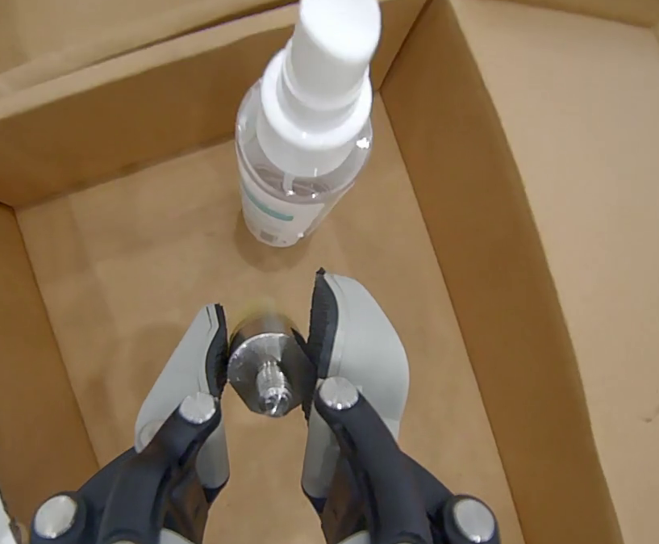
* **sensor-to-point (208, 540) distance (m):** 0.183
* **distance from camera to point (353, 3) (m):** 0.069
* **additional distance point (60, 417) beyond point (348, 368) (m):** 0.059
